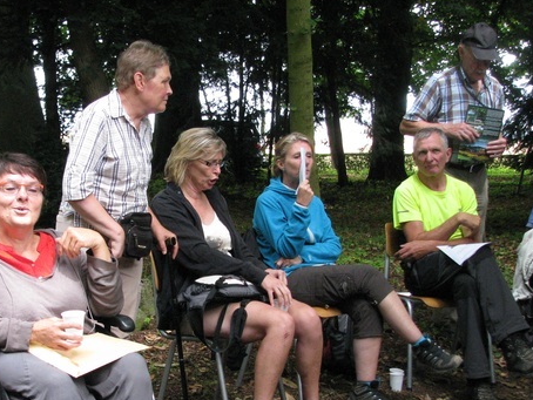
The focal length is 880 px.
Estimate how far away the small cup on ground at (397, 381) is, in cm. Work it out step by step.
Opposite edges: (396, 367), (396, 392)
Real size ≈ 14.5 cm
Size in the image = 392 − 367 = 25 px
Depth = focal length × real size / size in the image = 880 × 14.5 / 25 = 510.4 cm
